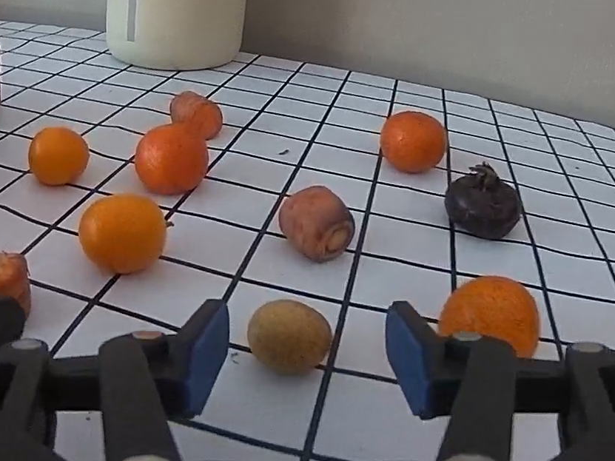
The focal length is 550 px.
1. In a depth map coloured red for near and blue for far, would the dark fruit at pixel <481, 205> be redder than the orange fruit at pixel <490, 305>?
No.
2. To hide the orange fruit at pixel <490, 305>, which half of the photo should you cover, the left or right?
Right.
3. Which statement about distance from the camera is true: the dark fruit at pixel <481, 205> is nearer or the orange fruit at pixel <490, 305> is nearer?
The orange fruit is nearer.
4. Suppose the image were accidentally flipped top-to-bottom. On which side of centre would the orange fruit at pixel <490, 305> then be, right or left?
Right.
